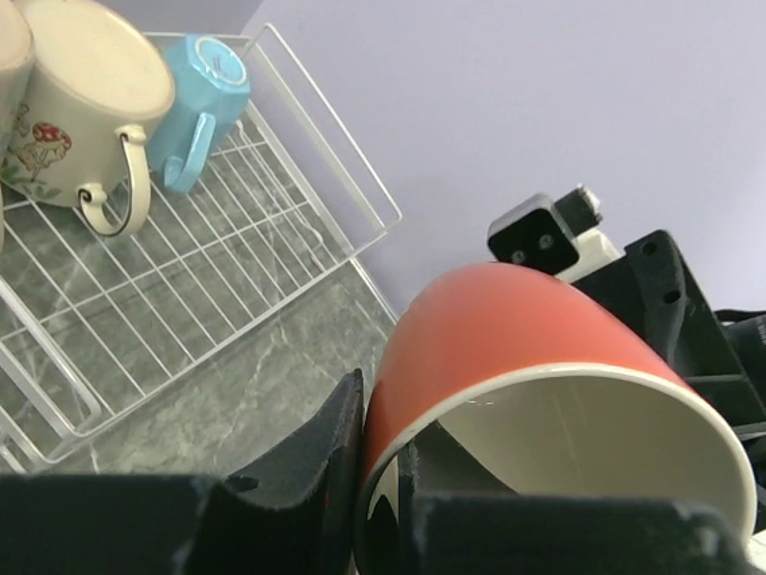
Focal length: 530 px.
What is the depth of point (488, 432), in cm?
17.2
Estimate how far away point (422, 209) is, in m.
0.712
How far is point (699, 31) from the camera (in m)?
0.511
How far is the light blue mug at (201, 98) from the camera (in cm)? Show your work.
Actual size ≈ 12.9 cm
Opposite edges: (186, 191), (212, 38)
Size in the image = √((212 − 186)² + (191 − 38)²) = 155 px
Distance from the camera = focal length × actual size / size in the image = 530 × 12.9 / 155 = 44.1 cm
